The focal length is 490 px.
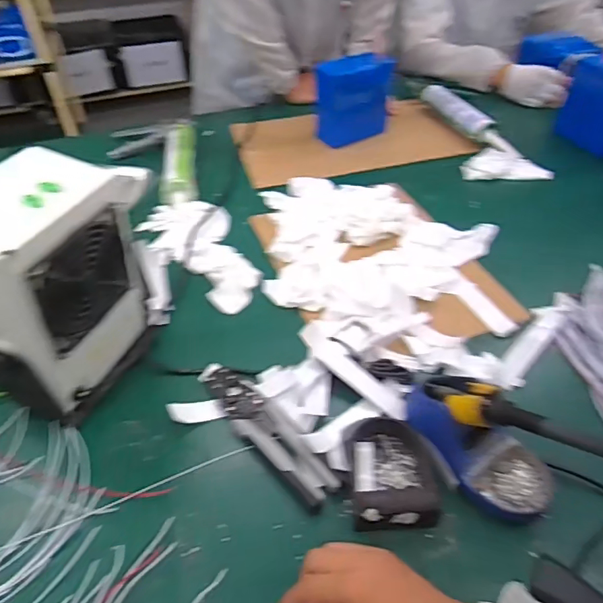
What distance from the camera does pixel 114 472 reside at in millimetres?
487

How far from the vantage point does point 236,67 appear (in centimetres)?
112.7

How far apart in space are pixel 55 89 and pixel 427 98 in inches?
54.08

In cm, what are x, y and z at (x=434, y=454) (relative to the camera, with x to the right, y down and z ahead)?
(12.8, 14.8, 47.2)

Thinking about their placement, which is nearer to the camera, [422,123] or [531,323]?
[531,323]

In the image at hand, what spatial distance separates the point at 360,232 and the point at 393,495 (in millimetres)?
406

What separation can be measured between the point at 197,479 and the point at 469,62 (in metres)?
1.035

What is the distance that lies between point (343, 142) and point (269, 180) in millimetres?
181

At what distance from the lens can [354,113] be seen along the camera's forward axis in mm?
901

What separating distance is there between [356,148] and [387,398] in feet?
1.831

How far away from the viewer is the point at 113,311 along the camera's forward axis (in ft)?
1.743

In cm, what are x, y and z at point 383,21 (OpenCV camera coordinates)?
(17.4, -59.5, 103.4)

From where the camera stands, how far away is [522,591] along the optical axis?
0.348 metres

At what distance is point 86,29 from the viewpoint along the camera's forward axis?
228.6cm

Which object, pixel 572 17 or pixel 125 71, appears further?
pixel 125 71

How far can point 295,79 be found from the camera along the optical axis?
3.556 feet

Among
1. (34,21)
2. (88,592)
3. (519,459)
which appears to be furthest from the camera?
(34,21)

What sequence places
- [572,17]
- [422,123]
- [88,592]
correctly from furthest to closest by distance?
[572,17] → [422,123] → [88,592]

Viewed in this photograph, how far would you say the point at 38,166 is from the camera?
44.0 cm

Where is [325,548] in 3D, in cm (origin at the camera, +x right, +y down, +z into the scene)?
(1.9, 20.1, 39.9)

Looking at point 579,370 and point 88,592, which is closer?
point 88,592

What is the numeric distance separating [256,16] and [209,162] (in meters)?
0.304

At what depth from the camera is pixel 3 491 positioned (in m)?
0.470
